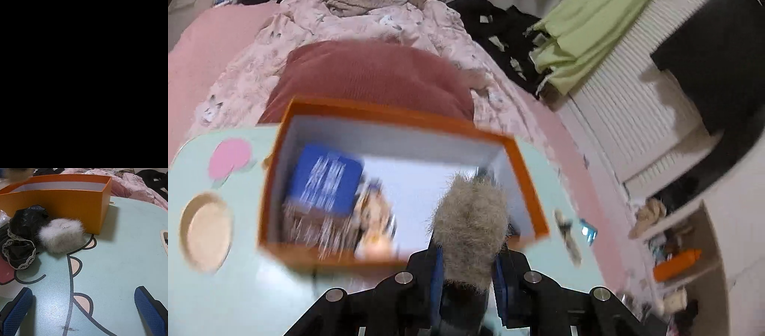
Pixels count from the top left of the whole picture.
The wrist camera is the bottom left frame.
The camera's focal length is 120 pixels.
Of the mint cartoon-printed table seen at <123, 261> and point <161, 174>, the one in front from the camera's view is the mint cartoon-printed table seen at <123, 261>.
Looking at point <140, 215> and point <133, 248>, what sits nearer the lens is point <133, 248>.
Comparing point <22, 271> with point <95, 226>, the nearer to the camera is point <22, 271>.
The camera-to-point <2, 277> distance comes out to 5 inches.
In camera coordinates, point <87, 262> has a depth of 5 inches.
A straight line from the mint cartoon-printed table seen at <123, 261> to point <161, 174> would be 50 inches long.
